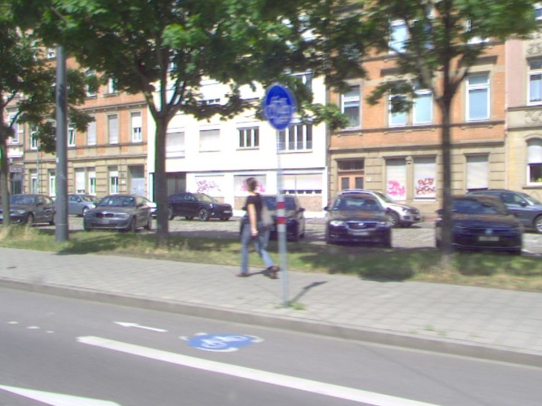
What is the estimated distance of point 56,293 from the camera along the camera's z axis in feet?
31.8

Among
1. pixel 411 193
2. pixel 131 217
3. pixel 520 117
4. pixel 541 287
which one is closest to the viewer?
pixel 541 287

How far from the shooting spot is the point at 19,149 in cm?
4643

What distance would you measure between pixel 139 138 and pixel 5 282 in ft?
94.6

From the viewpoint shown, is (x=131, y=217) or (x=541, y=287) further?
(x=131, y=217)

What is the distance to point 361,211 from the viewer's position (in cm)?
1458

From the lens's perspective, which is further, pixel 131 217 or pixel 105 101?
pixel 105 101

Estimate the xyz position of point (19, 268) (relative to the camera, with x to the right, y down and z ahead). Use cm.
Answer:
(-506, 128, 1165)

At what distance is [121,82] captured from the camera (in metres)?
13.5

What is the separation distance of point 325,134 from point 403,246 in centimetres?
1543

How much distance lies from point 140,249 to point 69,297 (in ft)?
13.3

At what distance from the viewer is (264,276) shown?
9.65 metres

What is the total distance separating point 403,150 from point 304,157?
19.3 ft

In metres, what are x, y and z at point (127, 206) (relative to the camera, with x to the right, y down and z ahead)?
(-5.23, 0.13, 20.77)

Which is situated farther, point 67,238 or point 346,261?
point 67,238

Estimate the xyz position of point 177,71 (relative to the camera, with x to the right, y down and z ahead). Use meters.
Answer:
(-2.18, -2.99, 13.22)

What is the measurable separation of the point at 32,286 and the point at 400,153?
2074 cm

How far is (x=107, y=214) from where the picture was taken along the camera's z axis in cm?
2033

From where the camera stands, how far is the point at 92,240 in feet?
51.4

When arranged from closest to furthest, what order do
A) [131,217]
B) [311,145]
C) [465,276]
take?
[465,276], [131,217], [311,145]

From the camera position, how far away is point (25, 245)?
51.7ft

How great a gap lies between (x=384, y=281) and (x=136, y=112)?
3265 cm

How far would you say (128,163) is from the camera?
3913 cm
